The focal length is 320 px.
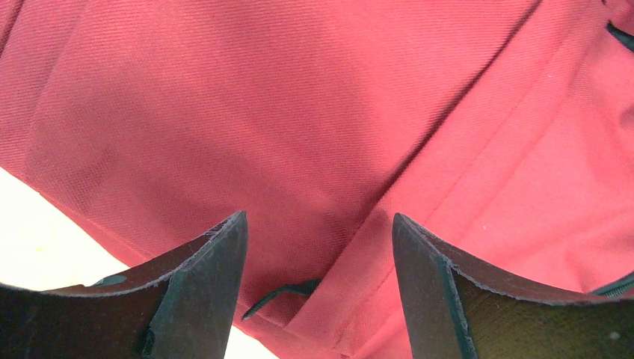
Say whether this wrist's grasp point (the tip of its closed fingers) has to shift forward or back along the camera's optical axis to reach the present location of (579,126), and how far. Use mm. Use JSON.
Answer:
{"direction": "forward", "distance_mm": 37}

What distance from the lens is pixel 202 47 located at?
0.13 meters

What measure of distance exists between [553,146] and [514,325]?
0.16m

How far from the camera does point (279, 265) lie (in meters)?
0.16

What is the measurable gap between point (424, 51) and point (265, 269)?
12.7cm

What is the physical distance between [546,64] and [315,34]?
11.5 centimetres

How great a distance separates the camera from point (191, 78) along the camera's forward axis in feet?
0.44

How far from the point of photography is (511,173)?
16.6 centimetres

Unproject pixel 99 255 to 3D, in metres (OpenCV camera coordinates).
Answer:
(-0.167, 0.055, 0.239)

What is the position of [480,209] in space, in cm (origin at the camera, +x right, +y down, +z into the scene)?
(8.1, 1.4, 16.5)

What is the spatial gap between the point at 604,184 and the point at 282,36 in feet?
0.71

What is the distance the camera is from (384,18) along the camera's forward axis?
0.14 meters

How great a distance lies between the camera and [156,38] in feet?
0.42

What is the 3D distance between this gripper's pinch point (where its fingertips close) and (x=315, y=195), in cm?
1.3

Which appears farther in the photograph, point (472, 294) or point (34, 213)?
point (34, 213)

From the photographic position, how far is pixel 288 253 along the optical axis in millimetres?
158

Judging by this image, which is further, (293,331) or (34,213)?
(34,213)

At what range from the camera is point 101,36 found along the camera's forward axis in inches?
5.00

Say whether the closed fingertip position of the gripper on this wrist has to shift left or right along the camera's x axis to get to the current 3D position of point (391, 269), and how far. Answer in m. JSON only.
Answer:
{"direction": "right", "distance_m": 0.035}

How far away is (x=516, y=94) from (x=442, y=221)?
0.233 ft

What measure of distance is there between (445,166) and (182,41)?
5.07 inches

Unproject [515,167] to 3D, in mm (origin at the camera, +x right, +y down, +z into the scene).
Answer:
(100, -8, 166)

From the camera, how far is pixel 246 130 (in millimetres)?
143

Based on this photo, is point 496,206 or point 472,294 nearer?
point 472,294

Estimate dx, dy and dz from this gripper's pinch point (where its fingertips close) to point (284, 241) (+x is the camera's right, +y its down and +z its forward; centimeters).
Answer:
(-1.7, 1.1, 0.7)

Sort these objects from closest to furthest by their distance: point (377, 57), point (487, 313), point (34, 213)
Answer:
1. point (487, 313)
2. point (377, 57)
3. point (34, 213)

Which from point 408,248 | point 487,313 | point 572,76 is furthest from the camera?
point 572,76
